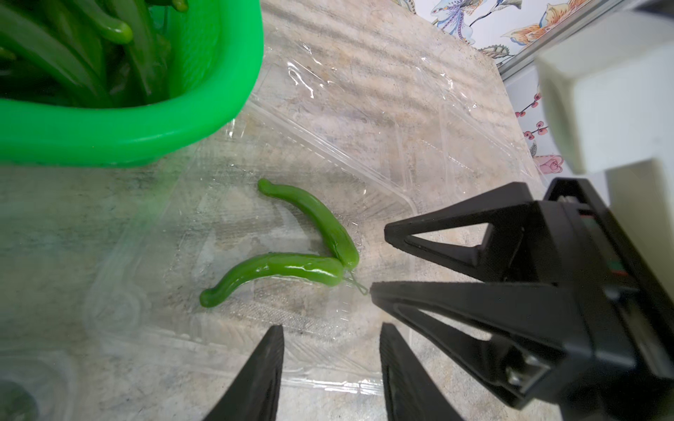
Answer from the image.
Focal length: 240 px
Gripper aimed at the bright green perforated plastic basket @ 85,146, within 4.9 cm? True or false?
False
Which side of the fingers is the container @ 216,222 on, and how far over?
Left 8.4 cm
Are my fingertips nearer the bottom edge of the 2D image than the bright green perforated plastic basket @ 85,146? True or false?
True
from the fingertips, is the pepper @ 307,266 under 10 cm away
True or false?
True
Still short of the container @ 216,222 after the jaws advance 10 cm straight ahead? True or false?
False
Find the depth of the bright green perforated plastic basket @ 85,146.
6.8 cm
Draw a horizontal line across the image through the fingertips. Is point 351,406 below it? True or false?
True
